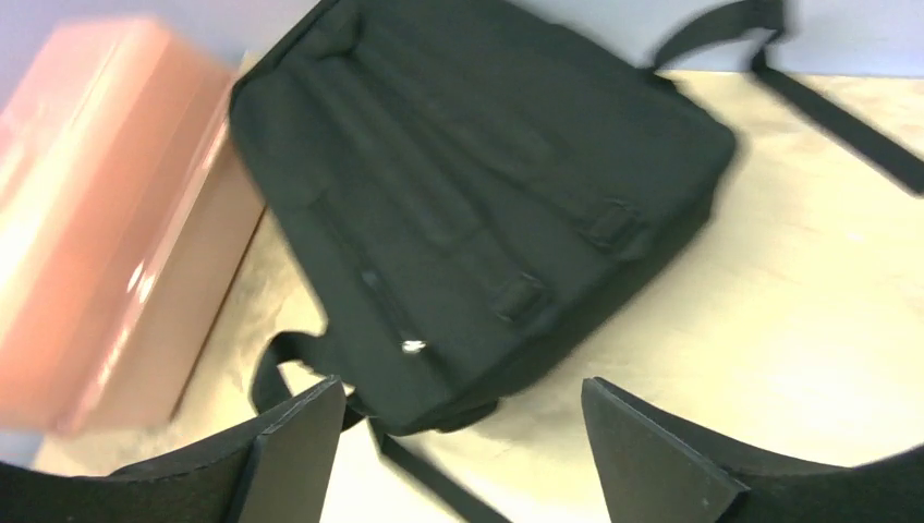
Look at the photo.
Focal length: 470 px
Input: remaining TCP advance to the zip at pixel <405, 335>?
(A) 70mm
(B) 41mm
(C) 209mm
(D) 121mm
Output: (D)
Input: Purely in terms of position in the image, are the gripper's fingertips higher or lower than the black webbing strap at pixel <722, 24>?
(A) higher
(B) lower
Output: (B)
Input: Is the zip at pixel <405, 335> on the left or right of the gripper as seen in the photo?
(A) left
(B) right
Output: (A)
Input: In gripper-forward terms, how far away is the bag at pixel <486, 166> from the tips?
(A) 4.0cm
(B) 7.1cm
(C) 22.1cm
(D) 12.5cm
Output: (C)
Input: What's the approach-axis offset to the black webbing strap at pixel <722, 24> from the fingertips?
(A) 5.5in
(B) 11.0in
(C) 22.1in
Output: (B)
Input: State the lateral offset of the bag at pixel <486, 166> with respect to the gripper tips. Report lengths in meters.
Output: right: 0.017m
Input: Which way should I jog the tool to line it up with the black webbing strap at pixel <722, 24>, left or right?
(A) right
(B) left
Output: (A)
